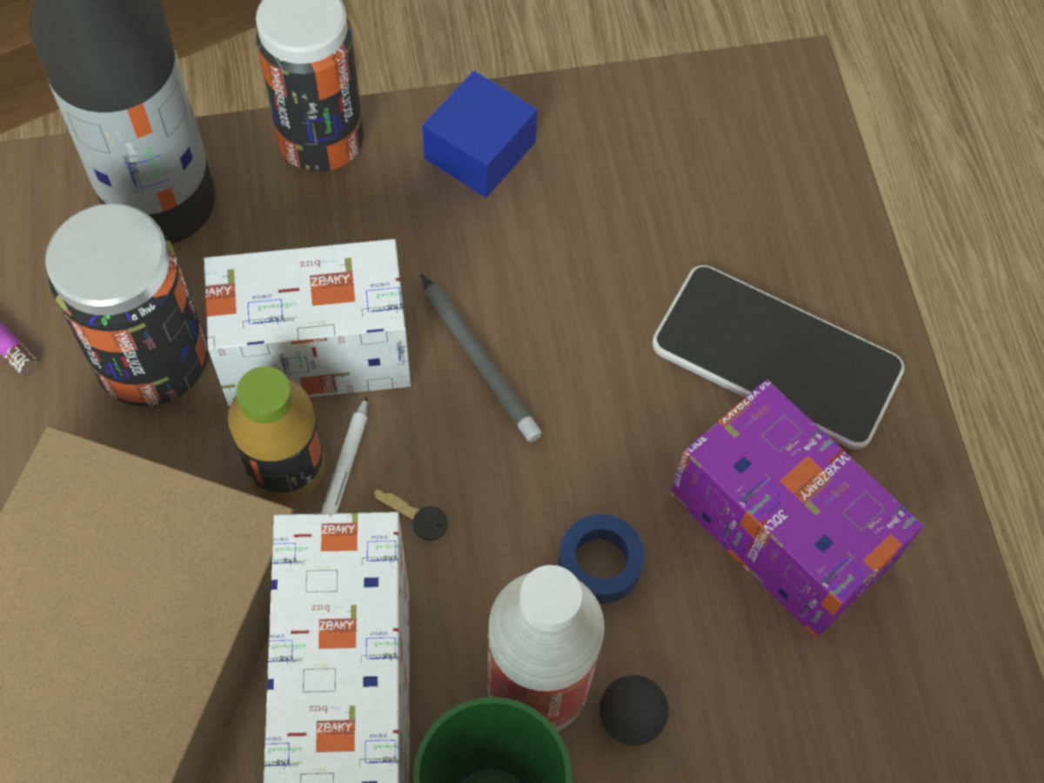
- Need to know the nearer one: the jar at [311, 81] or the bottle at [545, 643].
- The bottle.
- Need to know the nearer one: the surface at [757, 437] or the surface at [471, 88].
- The surface at [757, 437].
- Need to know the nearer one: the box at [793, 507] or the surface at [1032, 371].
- The box at [793, 507].
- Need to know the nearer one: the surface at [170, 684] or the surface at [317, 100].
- The surface at [170, 684].
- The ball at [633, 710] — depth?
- 83.1cm.
